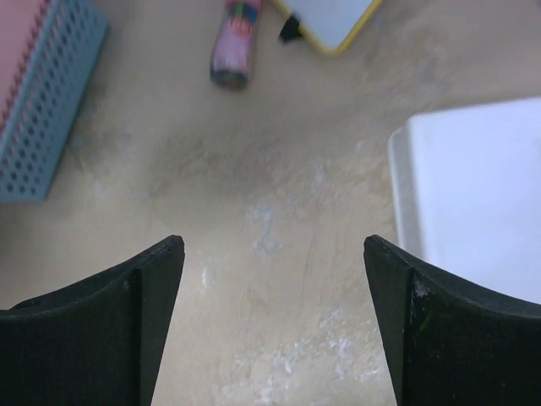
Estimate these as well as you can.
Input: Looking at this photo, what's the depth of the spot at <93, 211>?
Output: 43.6 cm
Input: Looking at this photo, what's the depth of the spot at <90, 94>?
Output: 45.3 cm
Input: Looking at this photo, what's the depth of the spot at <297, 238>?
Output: 37.0 cm
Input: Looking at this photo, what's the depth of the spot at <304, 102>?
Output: 38.2 cm
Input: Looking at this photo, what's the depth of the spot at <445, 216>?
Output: 25.9 cm
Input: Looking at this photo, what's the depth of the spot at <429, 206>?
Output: 26.2 cm
